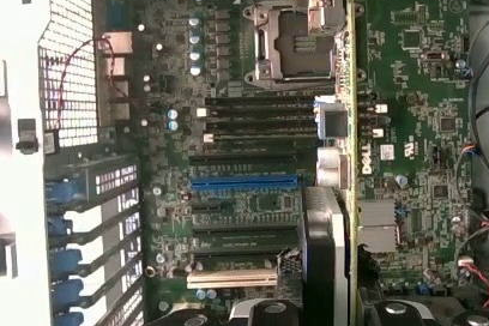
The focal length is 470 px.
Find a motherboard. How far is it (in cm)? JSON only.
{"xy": [236, 89], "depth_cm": 40.1}
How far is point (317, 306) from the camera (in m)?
0.130
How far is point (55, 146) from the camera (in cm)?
27.1
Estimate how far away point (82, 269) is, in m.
0.293
